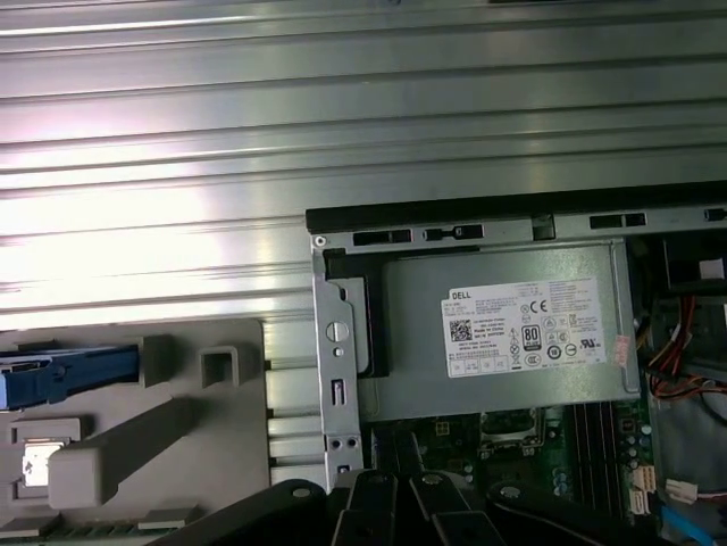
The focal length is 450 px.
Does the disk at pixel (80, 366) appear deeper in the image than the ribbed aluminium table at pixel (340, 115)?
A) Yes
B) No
B
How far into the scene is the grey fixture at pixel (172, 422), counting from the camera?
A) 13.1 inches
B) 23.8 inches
A
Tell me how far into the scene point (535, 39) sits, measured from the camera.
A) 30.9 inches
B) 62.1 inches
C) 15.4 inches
C
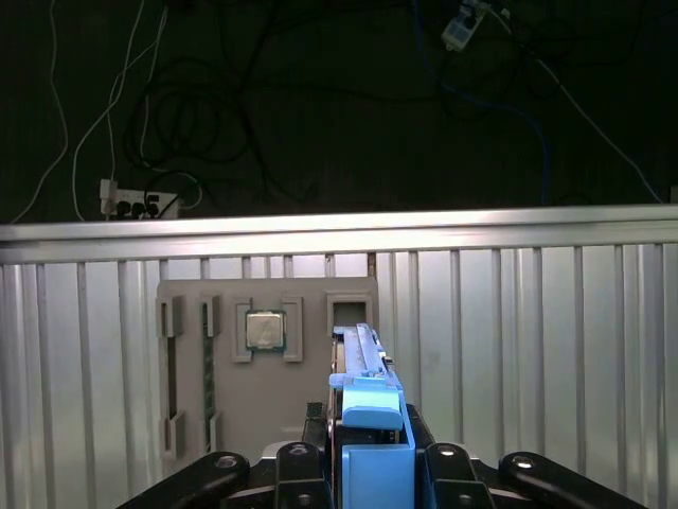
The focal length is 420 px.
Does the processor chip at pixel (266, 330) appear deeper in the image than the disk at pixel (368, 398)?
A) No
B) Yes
B
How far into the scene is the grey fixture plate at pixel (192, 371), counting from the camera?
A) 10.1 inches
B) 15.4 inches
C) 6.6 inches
B
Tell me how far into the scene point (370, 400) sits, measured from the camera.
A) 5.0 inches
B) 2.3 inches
A
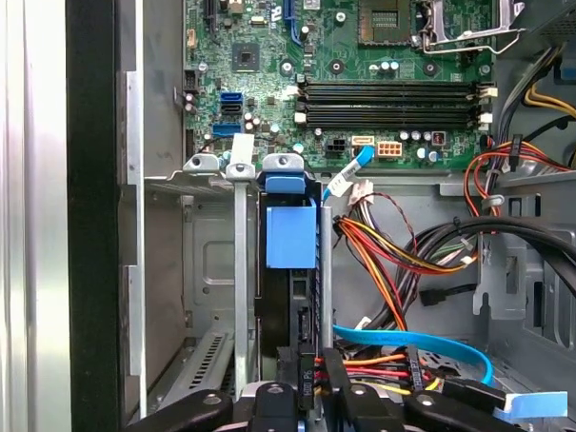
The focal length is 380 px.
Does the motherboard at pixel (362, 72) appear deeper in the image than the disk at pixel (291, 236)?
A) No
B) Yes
B
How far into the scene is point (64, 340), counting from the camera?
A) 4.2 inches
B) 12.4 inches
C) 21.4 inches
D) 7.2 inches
B
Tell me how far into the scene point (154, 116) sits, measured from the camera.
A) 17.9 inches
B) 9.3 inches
B
